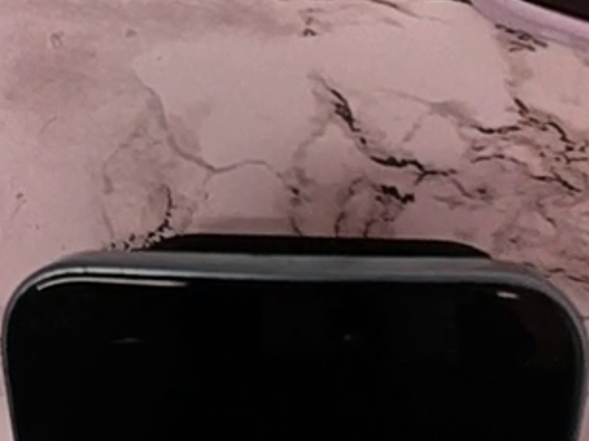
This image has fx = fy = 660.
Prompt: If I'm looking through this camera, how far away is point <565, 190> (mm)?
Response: I'd say 130 mm.

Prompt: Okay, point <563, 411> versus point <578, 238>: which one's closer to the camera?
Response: Going with point <563, 411>.

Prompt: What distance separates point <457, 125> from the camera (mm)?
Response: 135 mm from the camera.

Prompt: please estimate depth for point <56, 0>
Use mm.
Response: It's 150 mm away.

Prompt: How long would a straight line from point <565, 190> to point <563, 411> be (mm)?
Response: About 70 mm.

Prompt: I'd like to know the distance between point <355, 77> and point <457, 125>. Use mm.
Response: Roughly 24 mm in a straight line.

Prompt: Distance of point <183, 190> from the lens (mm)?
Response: The camera is 138 mm from point <183, 190>.

